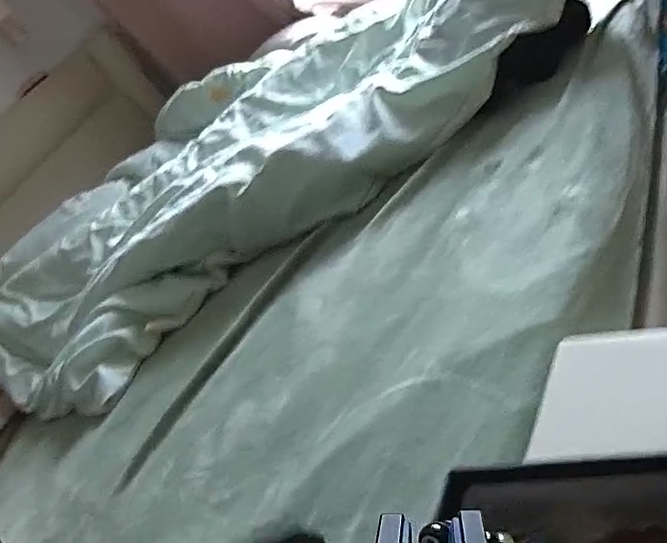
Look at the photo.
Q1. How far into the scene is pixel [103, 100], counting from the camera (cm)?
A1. About 226.3 centimetres.

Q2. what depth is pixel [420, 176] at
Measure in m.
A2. About 0.630 metres.

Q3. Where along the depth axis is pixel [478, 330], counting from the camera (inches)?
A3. About 15.1 inches.

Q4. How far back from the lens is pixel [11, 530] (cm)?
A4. About 74.0 centimetres.

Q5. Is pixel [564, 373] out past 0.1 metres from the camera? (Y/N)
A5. Y.

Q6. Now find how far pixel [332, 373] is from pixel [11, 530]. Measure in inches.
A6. About 25.4 inches.

